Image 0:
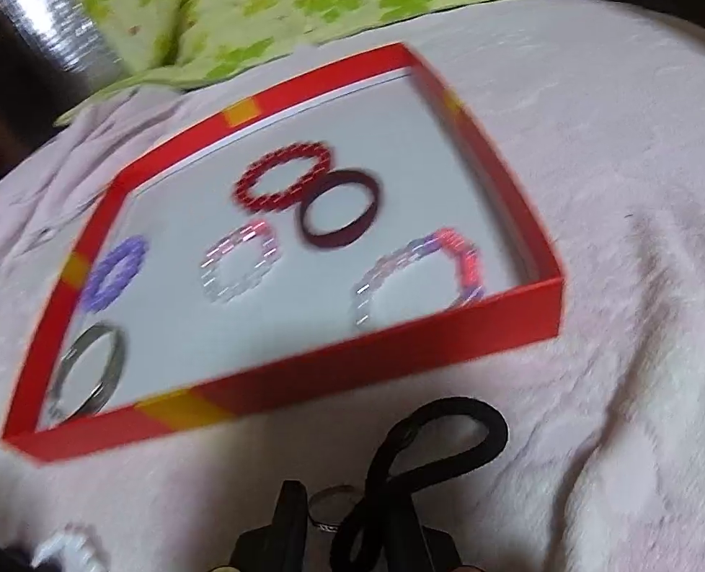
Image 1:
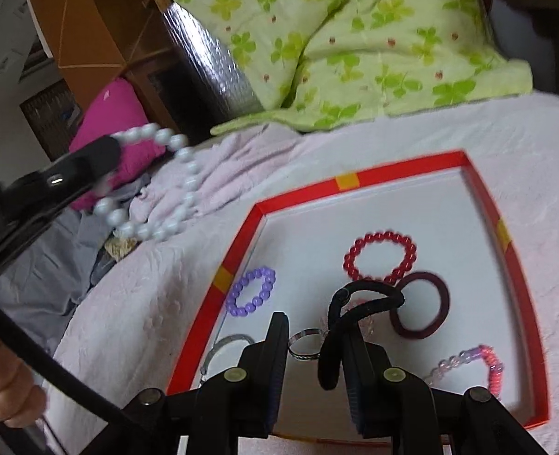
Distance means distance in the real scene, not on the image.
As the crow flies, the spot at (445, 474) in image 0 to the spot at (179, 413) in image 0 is 9.8 centimeters.
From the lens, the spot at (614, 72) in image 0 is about 26.1 centimeters away.
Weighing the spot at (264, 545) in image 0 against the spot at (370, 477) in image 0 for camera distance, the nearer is the spot at (264, 545) in image 0.
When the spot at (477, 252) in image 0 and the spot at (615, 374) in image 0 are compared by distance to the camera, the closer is the spot at (615, 374) in image 0.
